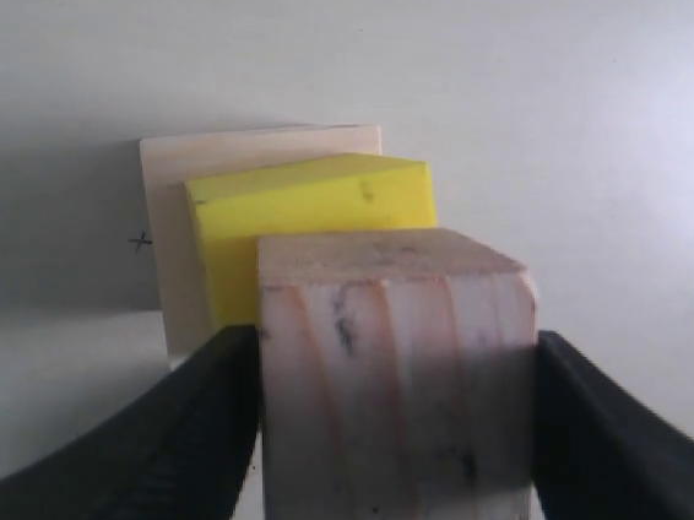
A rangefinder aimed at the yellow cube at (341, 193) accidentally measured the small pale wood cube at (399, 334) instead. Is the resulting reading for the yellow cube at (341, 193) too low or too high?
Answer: Too low
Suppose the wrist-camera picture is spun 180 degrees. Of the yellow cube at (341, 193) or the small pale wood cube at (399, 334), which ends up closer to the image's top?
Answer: The small pale wood cube
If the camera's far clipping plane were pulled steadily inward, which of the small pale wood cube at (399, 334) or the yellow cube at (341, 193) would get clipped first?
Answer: The yellow cube
